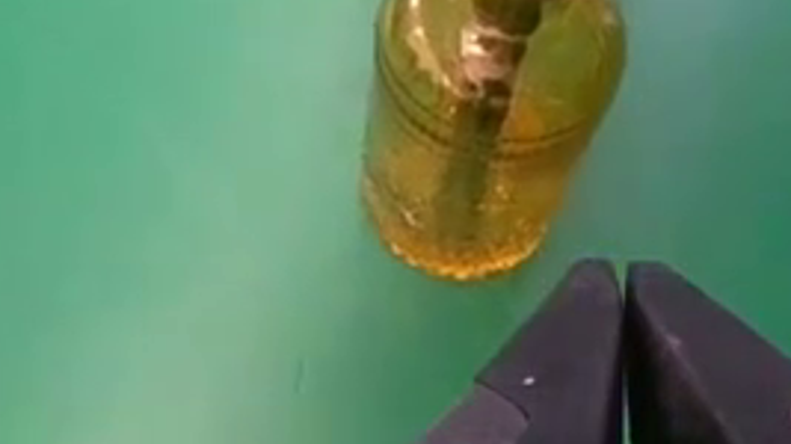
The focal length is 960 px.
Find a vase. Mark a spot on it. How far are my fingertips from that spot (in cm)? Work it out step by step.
Where the fingertips would meet: at (620, 310), depth ≈ 11.0 cm
Vase: at (499, 28), depth ≈ 22.4 cm
Ahead = object depth - fingertip depth = 22.4 - 11.0 = 11.4 cm
Right of the fingertips ≈ -1.8 cm
Down from the fingertips ≈ -4.6 cm
Distance = √(ahead² + right² + down²) = √(11.4² + (-1.8)² + (-4.6)²) = 12.4 cm
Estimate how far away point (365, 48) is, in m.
0.341
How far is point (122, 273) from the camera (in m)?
0.283
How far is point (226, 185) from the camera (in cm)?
30.4
